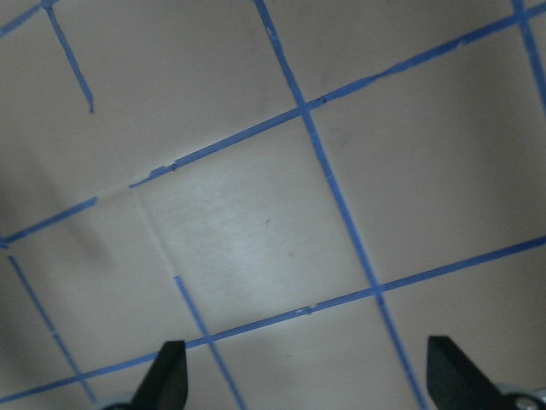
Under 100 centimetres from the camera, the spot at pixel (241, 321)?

yes

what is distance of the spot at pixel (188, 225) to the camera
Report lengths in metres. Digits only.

0.526

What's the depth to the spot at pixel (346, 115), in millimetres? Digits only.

453

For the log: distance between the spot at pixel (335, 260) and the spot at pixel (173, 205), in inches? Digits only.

8.7

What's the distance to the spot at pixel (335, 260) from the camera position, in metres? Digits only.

0.501

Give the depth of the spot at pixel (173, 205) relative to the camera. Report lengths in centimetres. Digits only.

52.2

